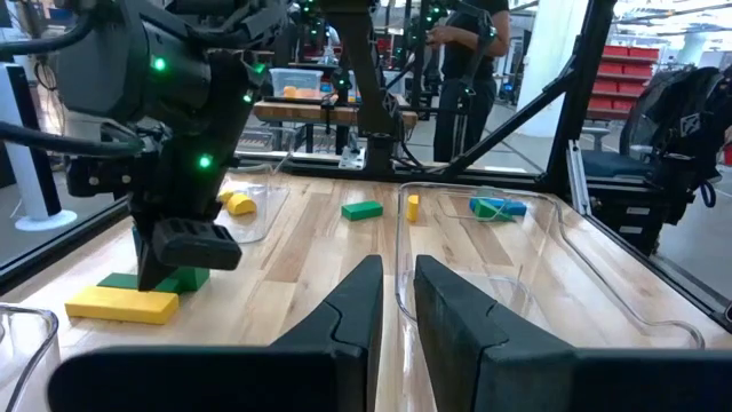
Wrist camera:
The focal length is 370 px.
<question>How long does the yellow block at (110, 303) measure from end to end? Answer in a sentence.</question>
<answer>The physical length of the yellow block at (110, 303) comes to roughly 9.1 centimetres.</answer>
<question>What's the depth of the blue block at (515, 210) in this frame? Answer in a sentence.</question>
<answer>From where the picture was taken, the blue block at (515, 210) is about 62.8 centimetres away.</answer>
